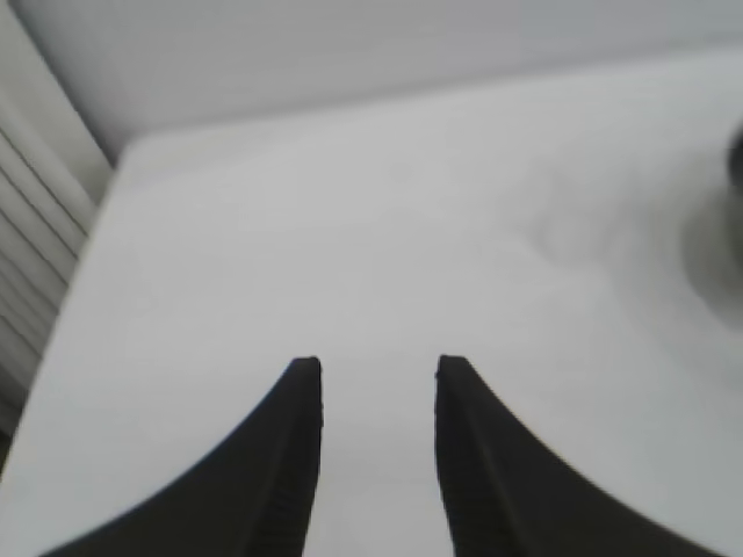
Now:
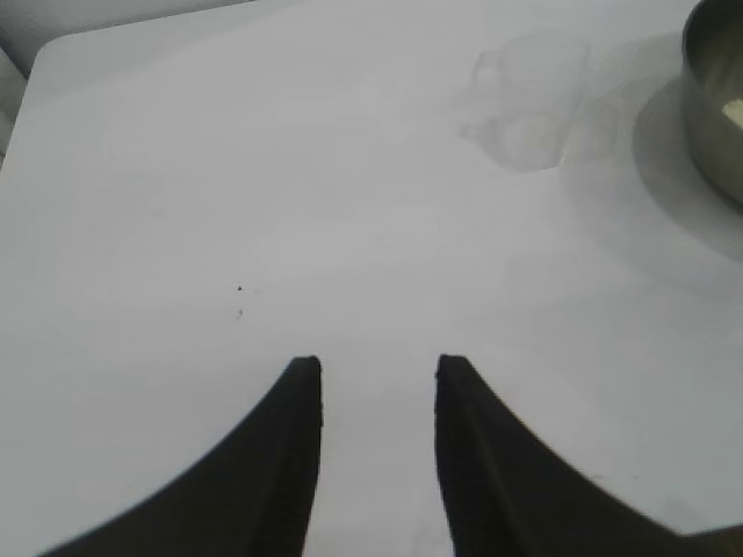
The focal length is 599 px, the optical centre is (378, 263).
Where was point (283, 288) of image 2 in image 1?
[331, 339]
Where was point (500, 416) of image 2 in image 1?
on the gripper
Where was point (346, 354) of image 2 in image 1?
[390, 404]
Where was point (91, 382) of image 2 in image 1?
[150, 426]
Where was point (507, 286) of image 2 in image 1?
[547, 340]
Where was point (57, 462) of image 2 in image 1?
[118, 502]
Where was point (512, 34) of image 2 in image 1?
[549, 97]
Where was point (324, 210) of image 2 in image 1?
[369, 265]
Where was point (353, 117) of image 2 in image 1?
[397, 177]
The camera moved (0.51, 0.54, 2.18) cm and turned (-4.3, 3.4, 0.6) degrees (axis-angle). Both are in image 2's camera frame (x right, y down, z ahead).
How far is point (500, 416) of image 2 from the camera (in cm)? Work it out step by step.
Match in image 1: it moves with the camera, so can't triangulate
Depth by eye: about 9.7 cm
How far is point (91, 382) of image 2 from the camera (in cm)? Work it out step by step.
Match in image 1: (150, 426)
Lens distortion: small
Corrected for the turn = (150, 426) rotated by (4.3, -3.4, -0.6) degrees = (114, 385)
Shift in x = 114 - 91 = 23 px
Pixels from centre = 114 - 378 = -264 px
Depth = (focal length * move right - pixels from centre * move ahead) / shift = (599 * 0.51 - (-264) * 2.18) / 23 = (305.49 - (-575.52)) / 23 = 881.01 / 23 = 38.3 cm
